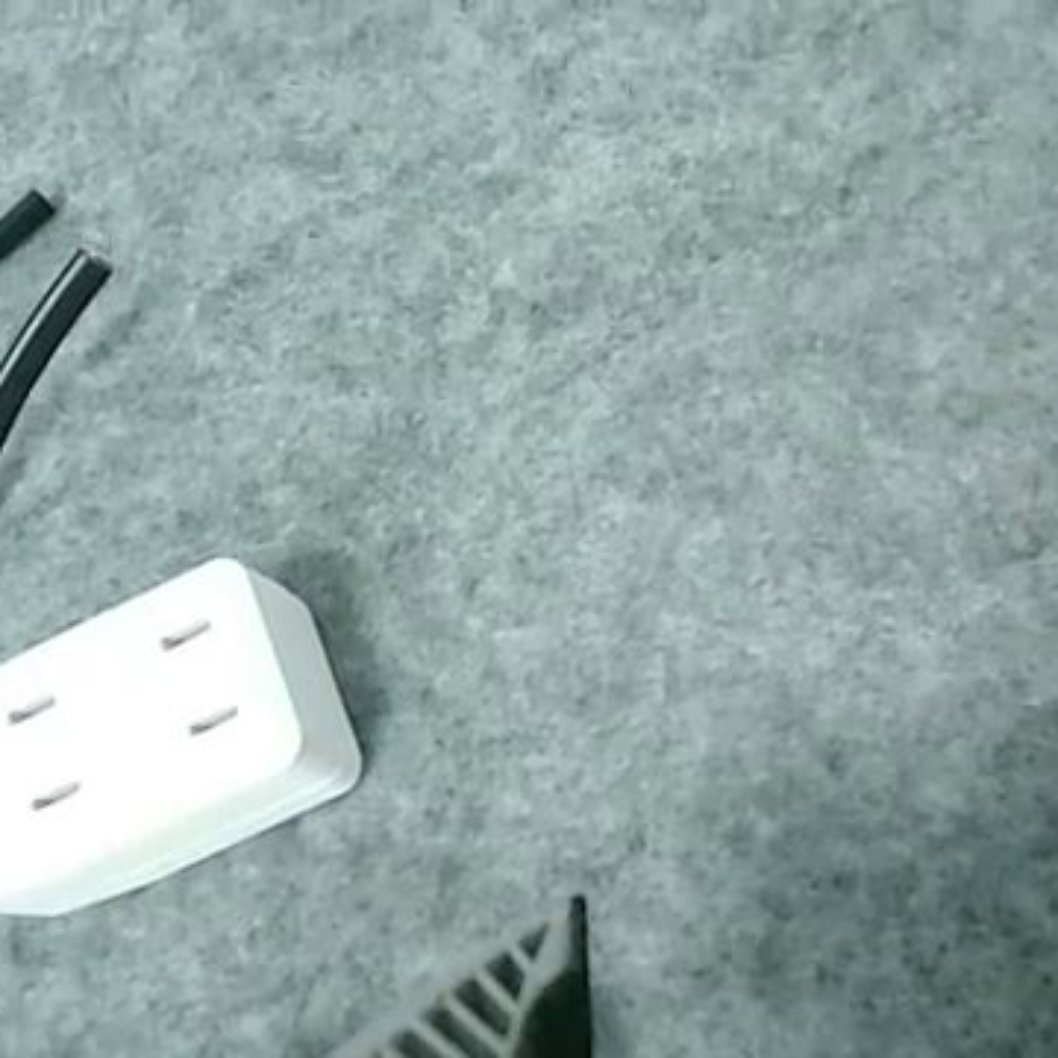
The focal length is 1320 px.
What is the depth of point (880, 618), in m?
0.165
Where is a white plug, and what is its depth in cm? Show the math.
Pixel: (174, 727)
Edges: (63, 633), (173, 870)
Size in pixels = sqrt((173 - 63)**2 + (870 - 633)**2) = 261 px
Real size ~ 3.3 cm
Depth = focal length * real size / size in pixels = 1320 * 3.3 / 261 = 16.7 cm
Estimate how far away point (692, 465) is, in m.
0.175
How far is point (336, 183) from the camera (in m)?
0.199
